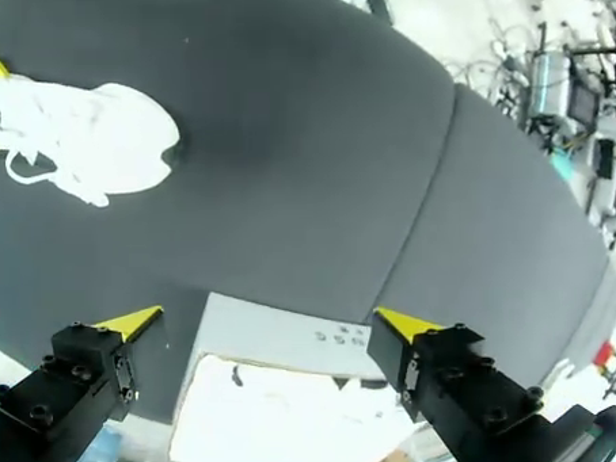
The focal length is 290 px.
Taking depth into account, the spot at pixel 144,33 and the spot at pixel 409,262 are 16.4 inches apart.
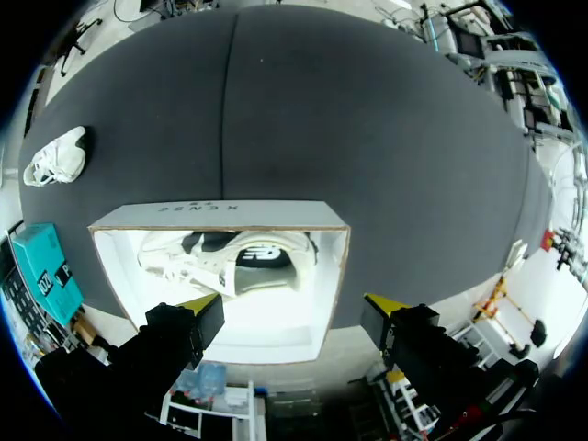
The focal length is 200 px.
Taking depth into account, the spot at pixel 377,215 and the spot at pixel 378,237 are 1.8 inches apart.
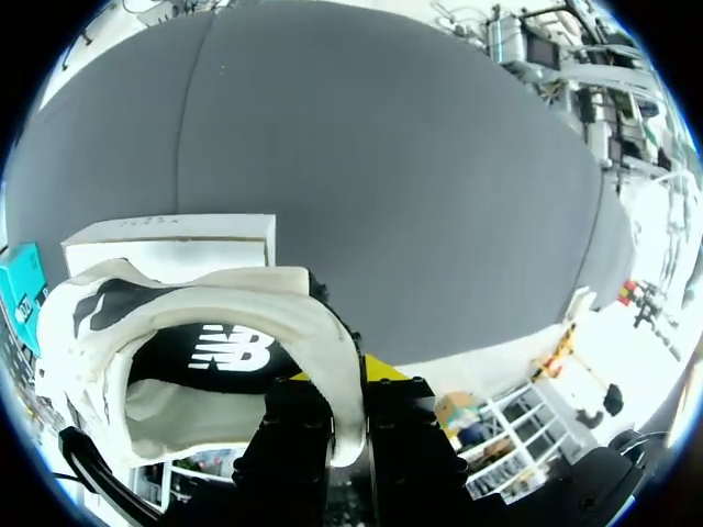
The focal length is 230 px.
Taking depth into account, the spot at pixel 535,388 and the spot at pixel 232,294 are 181.7 inches apart.
